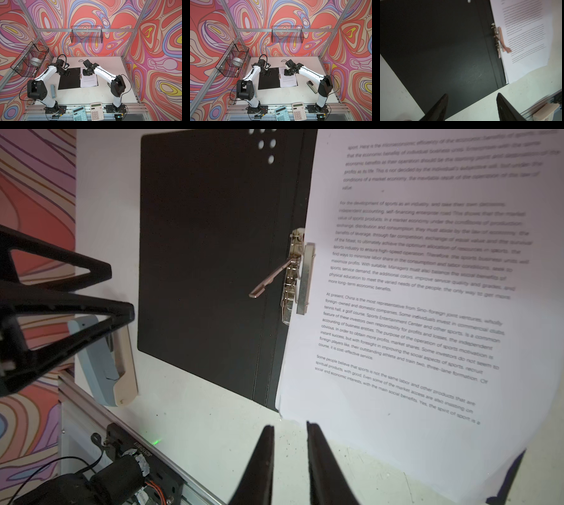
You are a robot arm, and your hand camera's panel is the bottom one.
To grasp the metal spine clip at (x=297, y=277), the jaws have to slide right.
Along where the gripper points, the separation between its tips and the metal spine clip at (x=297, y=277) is 0.163 metres.
